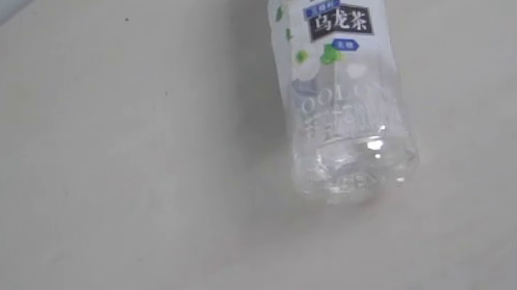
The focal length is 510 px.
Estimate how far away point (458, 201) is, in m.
0.273
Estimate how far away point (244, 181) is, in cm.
31.9
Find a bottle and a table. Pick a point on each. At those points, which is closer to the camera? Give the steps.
Bottle: at (337, 85), depth: about 24.0 cm
Table: at (108, 242), depth: about 34.4 cm
Comparison: 24.0 < 34.4
Answer: bottle
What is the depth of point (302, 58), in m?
0.251
